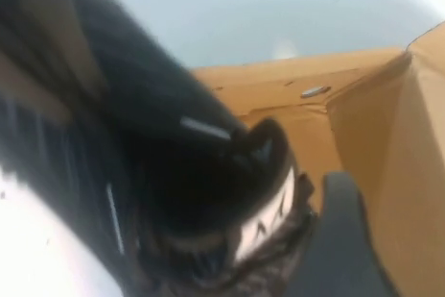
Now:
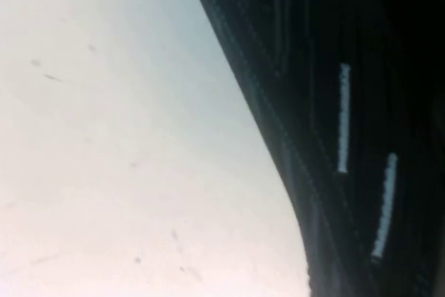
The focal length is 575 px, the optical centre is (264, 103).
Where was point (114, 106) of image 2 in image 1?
out of view
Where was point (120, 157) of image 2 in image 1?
out of view
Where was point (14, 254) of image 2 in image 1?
out of view
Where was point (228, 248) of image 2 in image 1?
out of view
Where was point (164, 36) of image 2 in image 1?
out of view
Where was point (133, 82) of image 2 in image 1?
out of view
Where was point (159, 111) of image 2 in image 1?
out of view
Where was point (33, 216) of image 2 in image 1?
out of view
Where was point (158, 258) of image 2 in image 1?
out of view
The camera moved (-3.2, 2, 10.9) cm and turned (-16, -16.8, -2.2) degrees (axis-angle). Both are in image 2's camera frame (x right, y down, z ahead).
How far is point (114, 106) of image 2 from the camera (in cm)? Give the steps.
Match in image 1: out of view, so can't triangulate
Estimated depth ≈ 33.6 cm
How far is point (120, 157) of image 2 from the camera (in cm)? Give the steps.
Match in image 1: out of view, so can't triangulate
Estimated depth ≈ 33.5 cm
